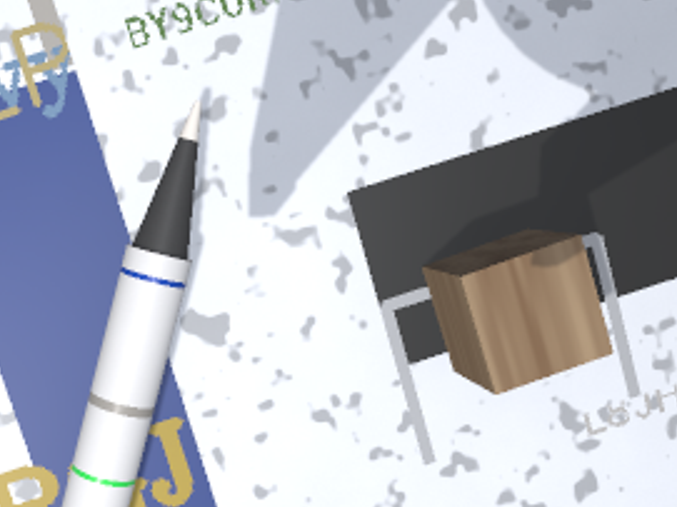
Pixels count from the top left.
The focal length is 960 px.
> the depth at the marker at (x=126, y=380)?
about 0.248 meters
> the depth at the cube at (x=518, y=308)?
about 0.254 meters
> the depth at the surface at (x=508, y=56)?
about 0.283 meters
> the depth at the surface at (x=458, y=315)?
about 0.263 meters
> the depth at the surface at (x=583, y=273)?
about 0.257 meters
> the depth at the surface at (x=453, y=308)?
about 0.266 meters
